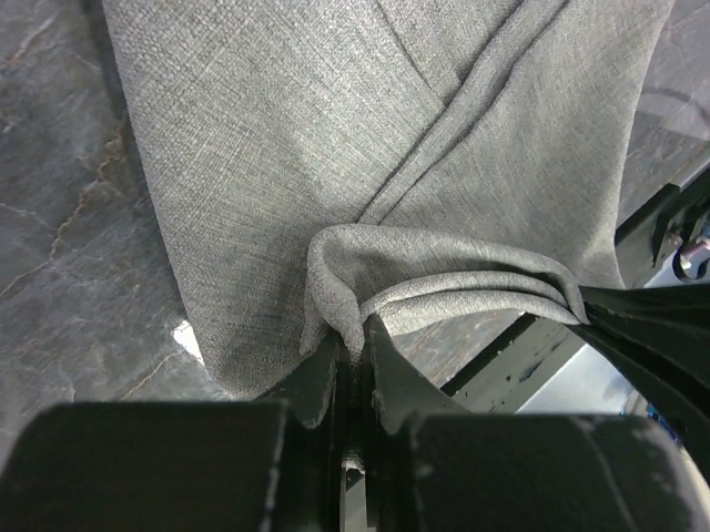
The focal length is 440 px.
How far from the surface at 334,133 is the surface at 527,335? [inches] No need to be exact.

10 inches

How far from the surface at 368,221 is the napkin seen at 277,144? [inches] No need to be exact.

2 inches

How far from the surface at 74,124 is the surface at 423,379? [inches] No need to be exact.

4 inches

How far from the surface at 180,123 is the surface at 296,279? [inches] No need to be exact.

3 inches

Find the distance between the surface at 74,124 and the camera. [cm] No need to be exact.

Close to 10 centimeters.

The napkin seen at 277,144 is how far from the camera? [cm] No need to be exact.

I'd estimate 13 centimeters.

